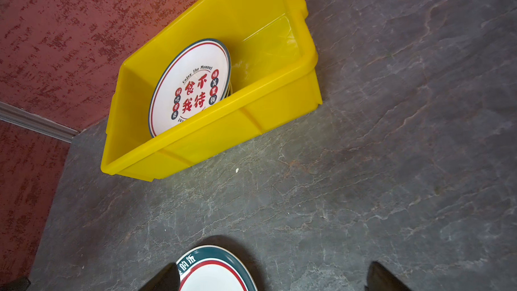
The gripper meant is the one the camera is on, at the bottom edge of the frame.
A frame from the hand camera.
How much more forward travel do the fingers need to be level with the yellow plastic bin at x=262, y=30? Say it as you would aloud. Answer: fifteen inches
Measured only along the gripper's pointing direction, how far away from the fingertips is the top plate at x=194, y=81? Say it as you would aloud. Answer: thirteen inches
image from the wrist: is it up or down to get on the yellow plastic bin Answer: up
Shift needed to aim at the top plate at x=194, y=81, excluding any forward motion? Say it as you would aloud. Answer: six inches to the left and two inches up
